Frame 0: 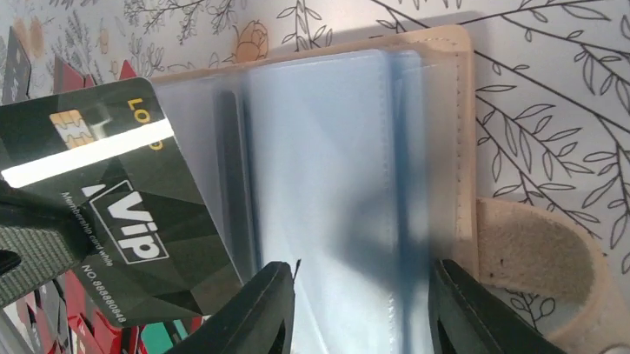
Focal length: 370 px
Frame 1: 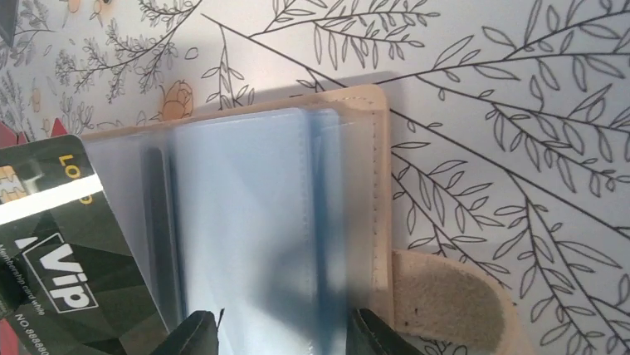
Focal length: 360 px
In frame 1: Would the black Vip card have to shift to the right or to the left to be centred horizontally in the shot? right
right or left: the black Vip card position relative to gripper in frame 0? left
